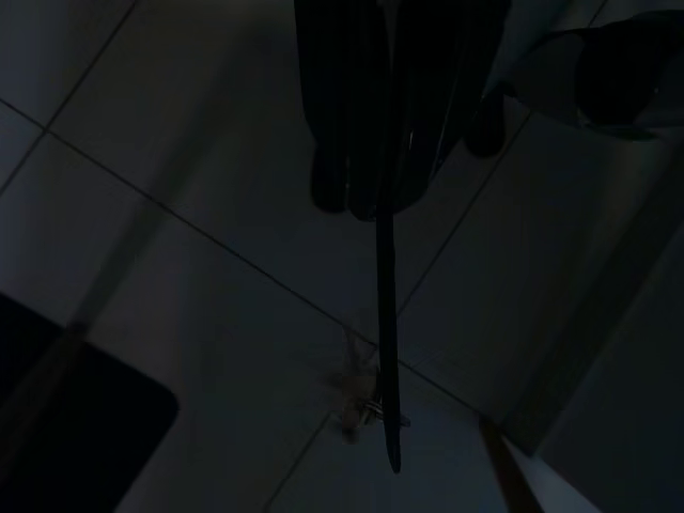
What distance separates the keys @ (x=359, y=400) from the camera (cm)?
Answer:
Somewhere near 70.9 cm.
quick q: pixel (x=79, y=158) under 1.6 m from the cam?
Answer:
yes
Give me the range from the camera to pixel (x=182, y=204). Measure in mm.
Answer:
Pixel (x=182, y=204) sits about 675 mm away.
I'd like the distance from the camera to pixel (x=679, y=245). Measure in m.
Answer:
Estimated at 0.676 m.
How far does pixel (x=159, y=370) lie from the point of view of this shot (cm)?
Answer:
Approximately 68.5 cm.
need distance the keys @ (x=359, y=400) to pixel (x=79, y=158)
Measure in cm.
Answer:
It's about 59.6 cm.
